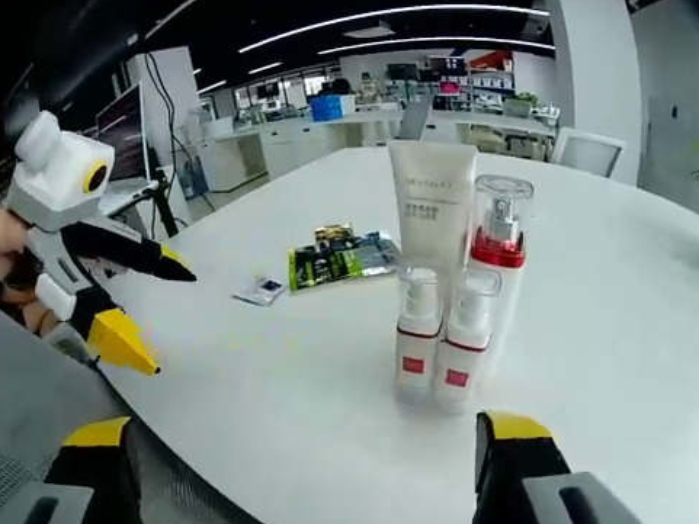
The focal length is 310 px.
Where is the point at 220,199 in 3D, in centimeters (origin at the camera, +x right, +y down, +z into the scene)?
(-146.9, -74.7, 326.6)

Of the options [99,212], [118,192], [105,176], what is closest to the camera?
[105,176]

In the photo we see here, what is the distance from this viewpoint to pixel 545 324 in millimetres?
280

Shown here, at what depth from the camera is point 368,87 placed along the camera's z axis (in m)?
4.786

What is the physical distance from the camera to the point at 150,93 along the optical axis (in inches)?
119.06

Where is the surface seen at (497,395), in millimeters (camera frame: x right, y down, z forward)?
(129, 108, 220)

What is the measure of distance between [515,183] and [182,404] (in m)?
0.327

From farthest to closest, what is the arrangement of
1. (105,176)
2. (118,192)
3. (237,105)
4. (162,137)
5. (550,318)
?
(237,105), (162,137), (118,192), (550,318), (105,176)

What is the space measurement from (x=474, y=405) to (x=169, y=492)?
0.849ft

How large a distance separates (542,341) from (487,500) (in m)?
0.254

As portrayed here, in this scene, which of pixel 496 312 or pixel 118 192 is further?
pixel 118 192

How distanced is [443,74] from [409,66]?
0.641 metres

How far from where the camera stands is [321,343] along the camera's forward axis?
0.298 meters

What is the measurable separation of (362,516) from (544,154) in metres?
3.881

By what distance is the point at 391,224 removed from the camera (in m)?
0.525

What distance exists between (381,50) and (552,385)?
6061mm

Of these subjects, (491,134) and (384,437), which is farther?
(491,134)

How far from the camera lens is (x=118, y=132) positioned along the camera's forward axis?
0.552 metres

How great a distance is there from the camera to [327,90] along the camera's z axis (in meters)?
4.984

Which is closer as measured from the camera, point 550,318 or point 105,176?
point 105,176

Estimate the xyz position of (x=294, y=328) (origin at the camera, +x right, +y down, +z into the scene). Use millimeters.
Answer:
(-59, 72, 320)

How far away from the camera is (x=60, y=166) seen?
0.411ft

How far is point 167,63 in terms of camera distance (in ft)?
10.400
